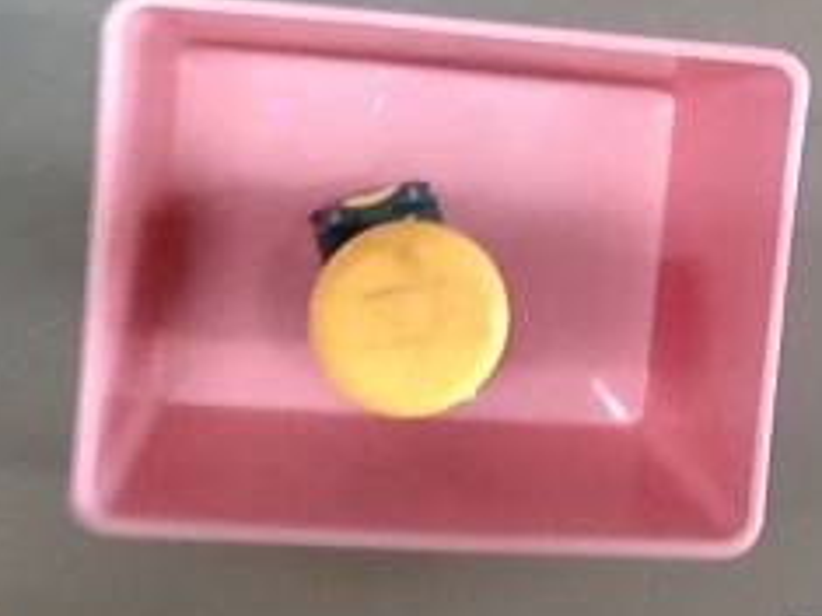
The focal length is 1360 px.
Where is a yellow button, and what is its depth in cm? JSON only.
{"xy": [411, 302], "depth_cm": 26.4}
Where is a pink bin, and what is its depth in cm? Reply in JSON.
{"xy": [620, 169], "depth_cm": 35.0}
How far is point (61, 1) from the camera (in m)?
0.327
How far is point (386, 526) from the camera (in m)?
0.282
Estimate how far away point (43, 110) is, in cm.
32.9
